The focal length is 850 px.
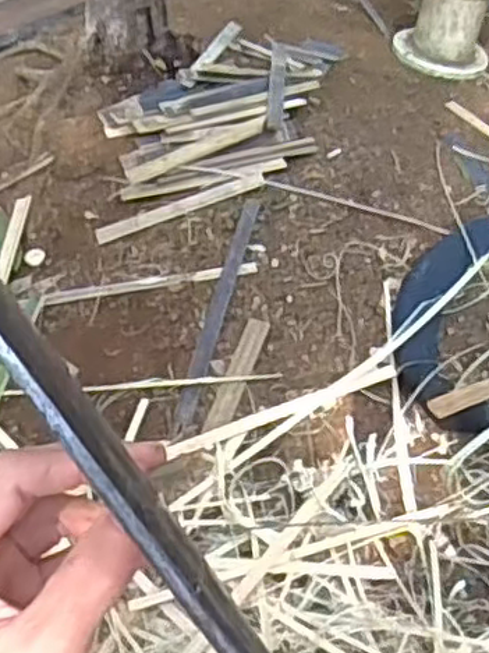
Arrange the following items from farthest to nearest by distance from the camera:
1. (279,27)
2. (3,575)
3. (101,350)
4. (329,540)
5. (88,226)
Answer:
(279,27)
(88,226)
(101,350)
(329,540)
(3,575)

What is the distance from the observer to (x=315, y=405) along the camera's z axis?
41.77 inches

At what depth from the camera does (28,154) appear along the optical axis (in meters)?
1.32

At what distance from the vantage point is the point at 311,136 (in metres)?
1.36

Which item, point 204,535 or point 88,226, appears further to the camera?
point 88,226

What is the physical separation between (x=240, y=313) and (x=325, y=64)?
0.63m

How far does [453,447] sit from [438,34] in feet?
3.19

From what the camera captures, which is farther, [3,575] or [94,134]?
[94,134]

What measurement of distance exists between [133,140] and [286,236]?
0.28 m

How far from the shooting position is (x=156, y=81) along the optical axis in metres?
1.36

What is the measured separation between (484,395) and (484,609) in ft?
0.77

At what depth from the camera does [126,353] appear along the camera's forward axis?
1.10 metres

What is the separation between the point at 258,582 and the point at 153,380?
29.5 centimetres

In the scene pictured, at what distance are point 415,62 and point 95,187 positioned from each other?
78.6 cm

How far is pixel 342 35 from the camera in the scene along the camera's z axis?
1689mm

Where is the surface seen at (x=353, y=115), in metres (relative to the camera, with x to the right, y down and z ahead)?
(0.190, -0.369, 1.464)

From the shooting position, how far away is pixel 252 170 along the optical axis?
1257 millimetres

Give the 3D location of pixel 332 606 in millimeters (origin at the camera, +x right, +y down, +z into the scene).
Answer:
(92, 290, 885)

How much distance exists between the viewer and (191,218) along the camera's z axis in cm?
121.8

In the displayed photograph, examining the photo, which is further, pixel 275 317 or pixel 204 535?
pixel 275 317

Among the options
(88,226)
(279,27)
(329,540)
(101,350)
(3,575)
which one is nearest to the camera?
(3,575)

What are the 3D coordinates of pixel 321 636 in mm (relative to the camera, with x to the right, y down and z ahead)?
(78, 315, 865)

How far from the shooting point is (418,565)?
0.93 metres
